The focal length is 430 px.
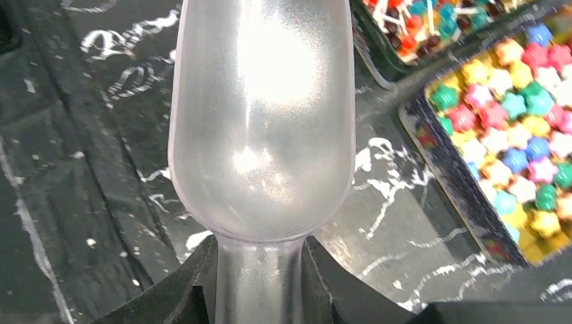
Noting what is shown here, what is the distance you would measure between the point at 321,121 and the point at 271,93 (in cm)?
1.7

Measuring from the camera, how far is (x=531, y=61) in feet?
1.32

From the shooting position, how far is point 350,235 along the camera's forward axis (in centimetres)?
37.5

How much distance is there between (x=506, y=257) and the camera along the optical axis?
355 mm

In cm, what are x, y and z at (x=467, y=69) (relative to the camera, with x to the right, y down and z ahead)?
(16.5, -8.4, 39.8)

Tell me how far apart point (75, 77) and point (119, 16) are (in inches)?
2.73

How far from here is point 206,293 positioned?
91 millimetres

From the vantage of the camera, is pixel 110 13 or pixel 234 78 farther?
pixel 110 13

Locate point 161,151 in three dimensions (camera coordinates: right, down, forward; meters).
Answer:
(-0.110, -0.009, 0.371)

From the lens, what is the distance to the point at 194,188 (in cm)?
12.0

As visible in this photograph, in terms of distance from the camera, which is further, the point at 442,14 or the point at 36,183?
the point at 442,14

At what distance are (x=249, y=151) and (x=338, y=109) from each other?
0.110 ft

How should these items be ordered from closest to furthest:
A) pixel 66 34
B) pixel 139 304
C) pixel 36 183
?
pixel 139 304 < pixel 36 183 < pixel 66 34

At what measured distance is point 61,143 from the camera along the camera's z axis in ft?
1.21

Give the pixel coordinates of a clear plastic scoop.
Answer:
(262, 96)

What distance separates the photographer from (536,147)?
0.39 m

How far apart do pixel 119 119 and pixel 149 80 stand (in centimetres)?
4.4

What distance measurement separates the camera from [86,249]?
353 mm
